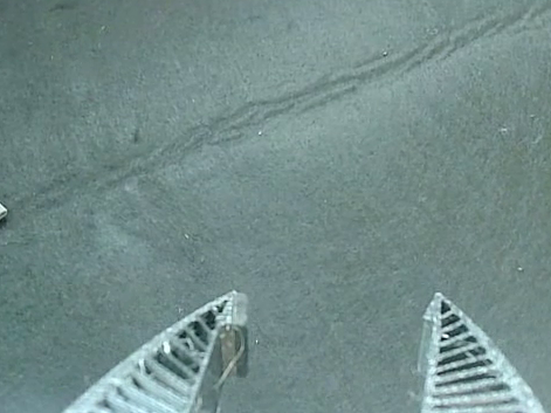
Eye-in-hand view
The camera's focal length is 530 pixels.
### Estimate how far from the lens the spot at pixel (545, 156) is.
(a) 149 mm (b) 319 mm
b

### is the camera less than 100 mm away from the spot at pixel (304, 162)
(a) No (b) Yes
a

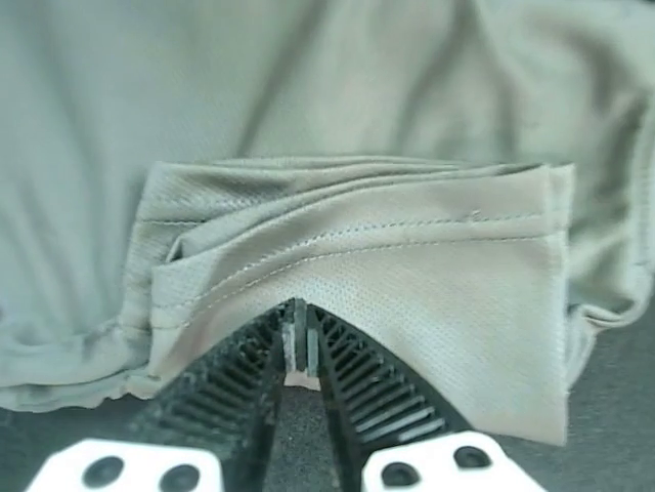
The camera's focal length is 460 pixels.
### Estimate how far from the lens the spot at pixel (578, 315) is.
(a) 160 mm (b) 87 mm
a

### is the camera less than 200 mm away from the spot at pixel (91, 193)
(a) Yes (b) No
a

